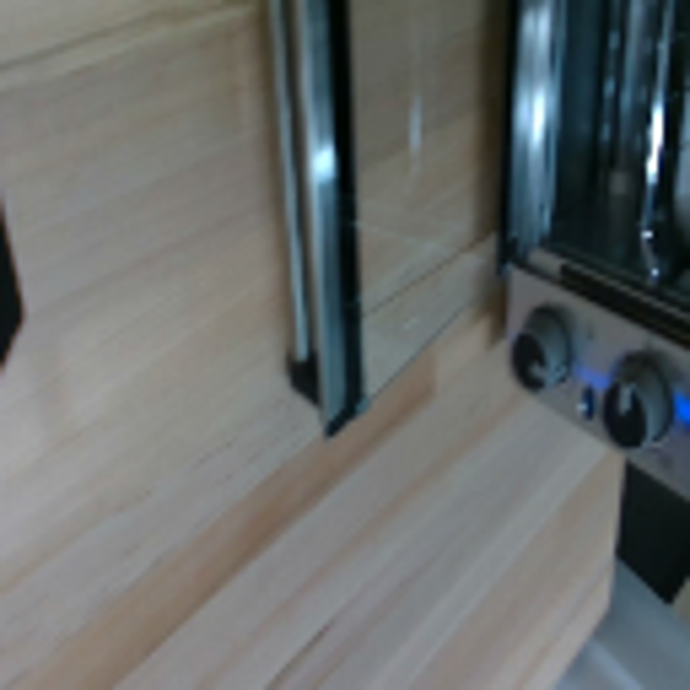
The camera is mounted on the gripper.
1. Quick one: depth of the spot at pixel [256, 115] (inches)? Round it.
Roughly 13 inches from the viewpoint.
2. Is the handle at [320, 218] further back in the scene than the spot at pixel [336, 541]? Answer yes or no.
no
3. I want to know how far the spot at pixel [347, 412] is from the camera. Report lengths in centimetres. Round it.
The camera is 36 centimetres from the spot at pixel [347, 412].
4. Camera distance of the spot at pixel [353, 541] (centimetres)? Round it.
Roughly 45 centimetres from the viewpoint.
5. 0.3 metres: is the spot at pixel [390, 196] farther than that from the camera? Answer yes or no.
yes
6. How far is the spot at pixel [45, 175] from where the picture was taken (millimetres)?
270 millimetres.
